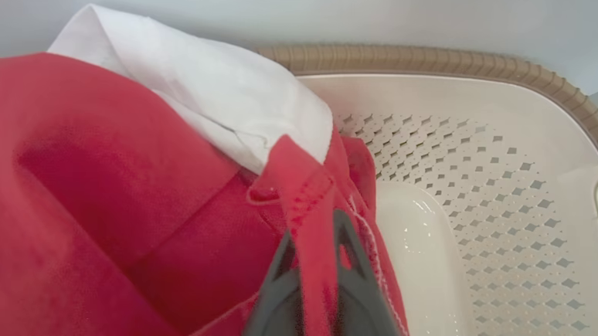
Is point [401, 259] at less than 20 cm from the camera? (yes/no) No.
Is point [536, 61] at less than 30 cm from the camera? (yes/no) Yes.
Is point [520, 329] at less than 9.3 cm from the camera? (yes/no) No.
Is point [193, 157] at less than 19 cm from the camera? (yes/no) Yes.
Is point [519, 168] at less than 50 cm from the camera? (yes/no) Yes.
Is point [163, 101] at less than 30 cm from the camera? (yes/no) Yes.
